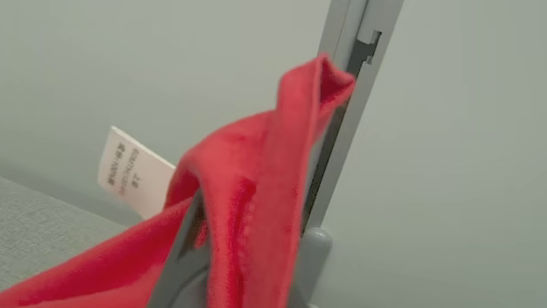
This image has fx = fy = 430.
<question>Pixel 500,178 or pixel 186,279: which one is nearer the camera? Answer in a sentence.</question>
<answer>Comparing how far pixel 500,178 and pixel 186,279 are from the camera, the nearer is pixel 186,279.</answer>
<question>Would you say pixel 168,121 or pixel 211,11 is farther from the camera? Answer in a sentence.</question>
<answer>From the camera's viewpoint, the farther of pixel 168,121 and pixel 211,11 is pixel 168,121.</answer>
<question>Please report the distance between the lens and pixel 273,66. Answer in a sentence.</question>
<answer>The distance from the camera to pixel 273,66 is 49.2 cm.</answer>
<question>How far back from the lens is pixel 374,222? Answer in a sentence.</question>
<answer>The distance from the camera to pixel 374,222 is 53.6 cm.</answer>
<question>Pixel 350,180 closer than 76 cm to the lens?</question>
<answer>yep</answer>
